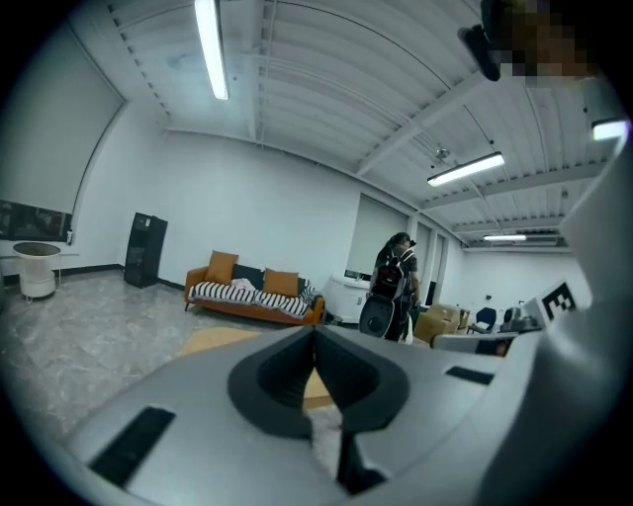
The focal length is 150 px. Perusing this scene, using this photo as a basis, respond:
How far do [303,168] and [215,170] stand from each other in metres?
1.491

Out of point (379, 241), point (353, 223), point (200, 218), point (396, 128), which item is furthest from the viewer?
point (379, 241)

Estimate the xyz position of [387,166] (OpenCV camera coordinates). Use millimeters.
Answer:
(1271, -1555, 2296)

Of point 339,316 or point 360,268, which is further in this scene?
point 360,268

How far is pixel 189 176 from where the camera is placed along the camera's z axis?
1.847 metres

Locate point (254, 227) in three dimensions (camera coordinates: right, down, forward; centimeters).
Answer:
(-94.8, -40.2, 220.9)

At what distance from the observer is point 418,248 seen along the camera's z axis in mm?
3466

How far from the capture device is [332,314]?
2.210m

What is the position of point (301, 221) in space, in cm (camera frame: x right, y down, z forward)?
(-24.0, -52.3, 241.6)

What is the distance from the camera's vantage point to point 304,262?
2436mm

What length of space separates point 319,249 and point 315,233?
0.918 feet

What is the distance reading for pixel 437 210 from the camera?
3.121 m

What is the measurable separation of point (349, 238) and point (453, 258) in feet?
13.134

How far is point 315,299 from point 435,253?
4071 millimetres

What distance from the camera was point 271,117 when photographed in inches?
67.01

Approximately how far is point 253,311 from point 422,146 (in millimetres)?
3154

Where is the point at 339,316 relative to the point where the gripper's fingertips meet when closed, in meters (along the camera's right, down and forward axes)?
(0.344, 0.878, 1.977)

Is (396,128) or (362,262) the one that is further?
(362,262)

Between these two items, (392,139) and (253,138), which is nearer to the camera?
(392,139)

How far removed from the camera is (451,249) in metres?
3.777

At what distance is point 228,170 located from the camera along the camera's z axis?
2.059 m

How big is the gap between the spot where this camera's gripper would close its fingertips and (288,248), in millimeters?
2299

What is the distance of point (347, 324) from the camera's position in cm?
234.7

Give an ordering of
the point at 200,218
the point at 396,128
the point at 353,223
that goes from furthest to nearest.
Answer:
the point at 353,223
the point at 200,218
the point at 396,128

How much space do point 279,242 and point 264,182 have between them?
103.1 cm

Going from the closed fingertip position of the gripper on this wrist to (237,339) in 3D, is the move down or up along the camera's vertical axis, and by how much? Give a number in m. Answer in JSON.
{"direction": "down", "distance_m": 0.433}

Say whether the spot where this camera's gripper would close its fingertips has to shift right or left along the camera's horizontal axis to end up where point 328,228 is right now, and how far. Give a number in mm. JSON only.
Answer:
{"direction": "right", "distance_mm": 218}
